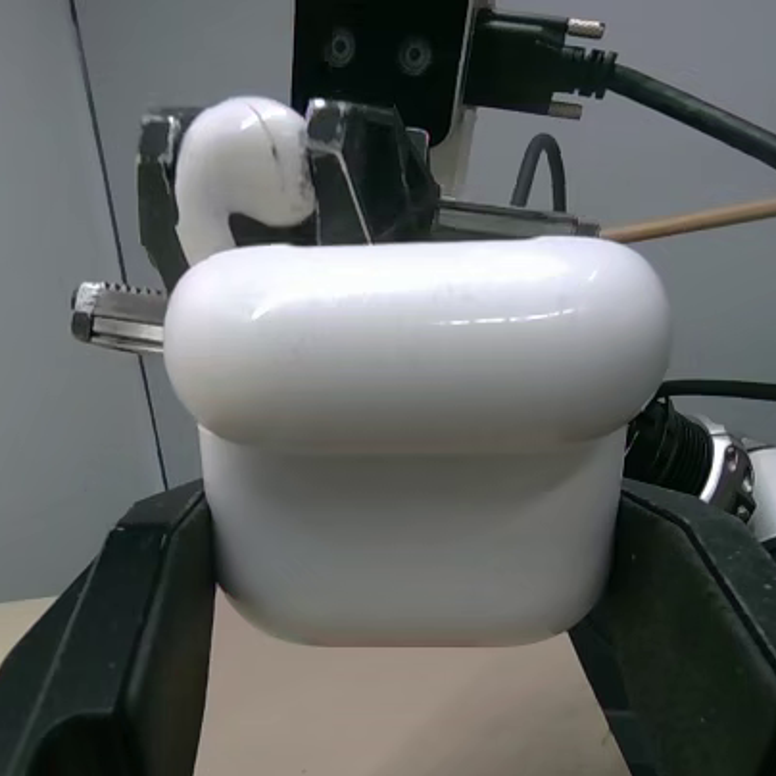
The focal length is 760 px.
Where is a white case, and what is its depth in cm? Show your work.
Pixel: (417, 452)
Edges: (201, 452), (626, 438)
Span in pixels = √((626 - 201)² + (452 - 438)²) = 425 px
Real span ≈ 4.7 cm
Depth = focal length × real span / span in pixels = 760 × 4.7 / 425 = 8.4 cm
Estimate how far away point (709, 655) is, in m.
0.07
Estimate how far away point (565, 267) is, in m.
0.07
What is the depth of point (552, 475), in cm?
8.2
